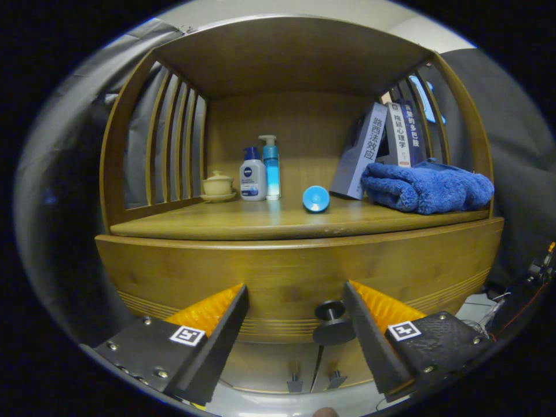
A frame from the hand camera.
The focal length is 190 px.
**Report the depth value at the folded blue towel at pixel 426,186.**
15.1 centimetres

**What's the depth to the surface at 212,222?**
18.2 centimetres

**For this image, is the saucer at pixel 218,198 less than 70 centimetres away from the camera? Answer yes or no.**
yes

**Less than 34 centimetres between the lens and the surface at 256,270? Answer yes or no.**
yes

**Depth estimate for the surface at 273,166, please.**
43.1 centimetres

**checking depth order, the surface at 394,207 or the surface at 144,261 nearer the camera?**
the surface at 144,261

**Report the depth value at the surface at 153,278.**
14.5 centimetres

**What's the depth of the surface at 206,271 in this frame?**
13.9 centimetres

